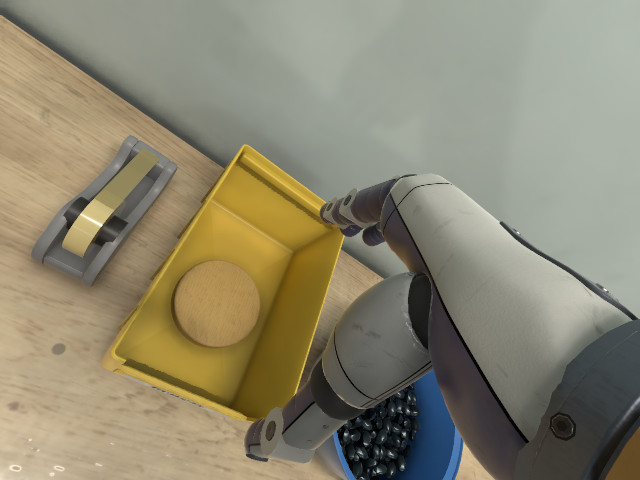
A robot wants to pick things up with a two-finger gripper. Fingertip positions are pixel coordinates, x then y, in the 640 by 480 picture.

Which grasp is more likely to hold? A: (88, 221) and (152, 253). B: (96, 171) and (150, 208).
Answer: B

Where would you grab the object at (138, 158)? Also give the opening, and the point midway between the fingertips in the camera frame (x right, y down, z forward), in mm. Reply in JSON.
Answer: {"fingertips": [[74, 180], [149, 223]], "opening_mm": 77, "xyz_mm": [-209, -37, 353]}

